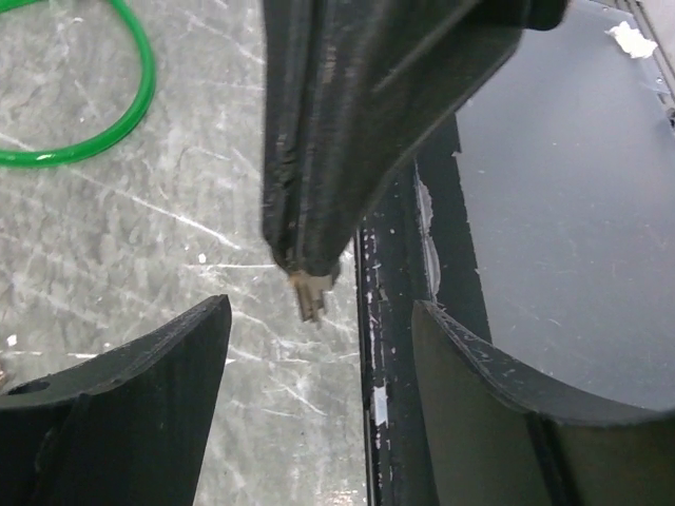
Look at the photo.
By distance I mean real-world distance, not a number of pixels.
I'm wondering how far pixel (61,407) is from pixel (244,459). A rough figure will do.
The real-world distance between pixel (244,459) and pixel (61,407) is approximately 29 cm.
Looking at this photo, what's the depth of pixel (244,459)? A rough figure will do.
The distance from the camera to pixel (244,459) is 32 cm.
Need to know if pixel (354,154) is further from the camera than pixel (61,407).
Yes.
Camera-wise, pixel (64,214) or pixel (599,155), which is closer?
Looking at pixel (64,214) and pixel (599,155), what sits nearer the lens is pixel (64,214).
